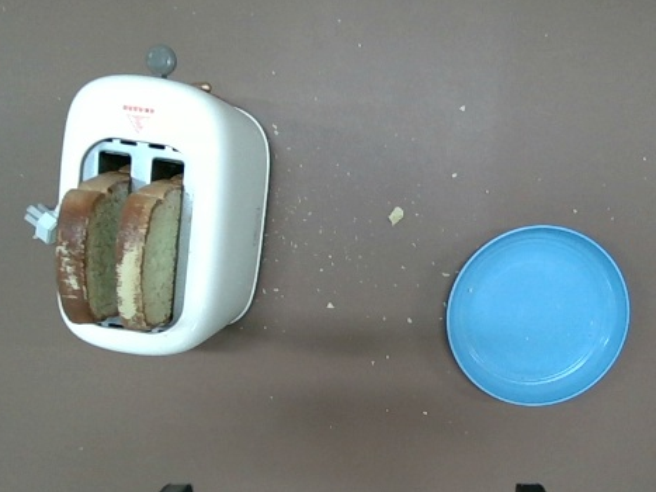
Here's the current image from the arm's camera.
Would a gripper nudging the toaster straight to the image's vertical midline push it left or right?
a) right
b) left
a)

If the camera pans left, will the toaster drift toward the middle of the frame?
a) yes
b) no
a)

